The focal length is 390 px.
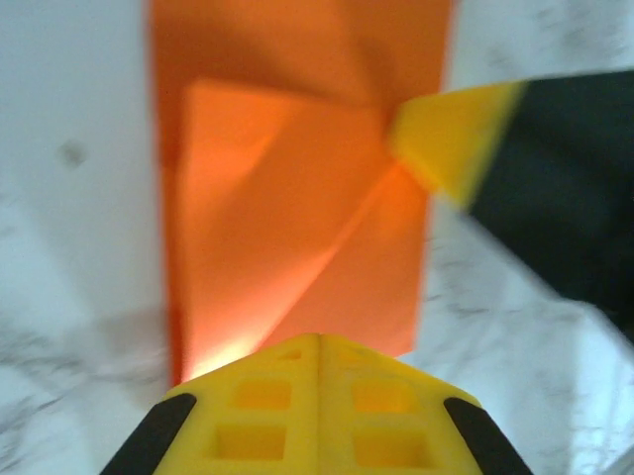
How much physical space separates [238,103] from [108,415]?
0.087 m

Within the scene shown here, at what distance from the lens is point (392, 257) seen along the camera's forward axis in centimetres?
14.2

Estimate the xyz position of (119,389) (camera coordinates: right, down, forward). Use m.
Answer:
(-0.051, 0.040, 0.100)

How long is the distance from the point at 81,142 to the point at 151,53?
25 mm

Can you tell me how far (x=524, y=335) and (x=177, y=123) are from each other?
0.212 m

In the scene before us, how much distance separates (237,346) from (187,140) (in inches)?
2.35

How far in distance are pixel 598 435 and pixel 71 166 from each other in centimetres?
44.5

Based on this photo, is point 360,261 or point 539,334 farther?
point 539,334

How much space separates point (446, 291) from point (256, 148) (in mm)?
106

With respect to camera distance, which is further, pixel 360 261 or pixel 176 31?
pixel 360 261

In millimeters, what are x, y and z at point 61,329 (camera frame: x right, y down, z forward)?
(-59, 22, 89)

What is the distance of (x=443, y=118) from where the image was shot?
0.107 meters

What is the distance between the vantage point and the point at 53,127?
0.259 ft

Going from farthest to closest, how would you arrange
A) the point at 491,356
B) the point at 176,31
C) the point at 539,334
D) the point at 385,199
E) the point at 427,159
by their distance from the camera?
the point at 539,334 → the point at 491,356 → the point at 385,199 → the point at 427,159 → the point at 176,31

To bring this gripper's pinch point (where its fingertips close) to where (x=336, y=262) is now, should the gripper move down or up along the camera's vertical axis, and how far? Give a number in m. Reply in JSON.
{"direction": "up", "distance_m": 0.021}

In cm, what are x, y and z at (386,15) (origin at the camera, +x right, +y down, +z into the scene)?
(2.1, -6.7, 11.6)

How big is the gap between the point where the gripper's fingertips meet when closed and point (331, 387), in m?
0.030

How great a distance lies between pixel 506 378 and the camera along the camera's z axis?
0.217m

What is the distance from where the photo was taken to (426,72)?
130 millimetres

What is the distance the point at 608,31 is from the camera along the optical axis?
0.614 ft

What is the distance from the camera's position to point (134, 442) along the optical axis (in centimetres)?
5.1

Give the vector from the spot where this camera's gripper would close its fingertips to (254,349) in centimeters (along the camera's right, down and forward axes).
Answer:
(-2.0, 0.5, 2.2)

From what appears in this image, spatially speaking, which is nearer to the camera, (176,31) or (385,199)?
(176,31)

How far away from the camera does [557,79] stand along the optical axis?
0.088 metres

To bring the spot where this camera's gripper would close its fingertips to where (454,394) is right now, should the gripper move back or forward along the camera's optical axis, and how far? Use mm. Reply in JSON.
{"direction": "back", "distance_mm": 31}

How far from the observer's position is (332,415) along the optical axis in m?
0.058

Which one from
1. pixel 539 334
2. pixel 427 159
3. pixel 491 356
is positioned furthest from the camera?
pixel 539 334
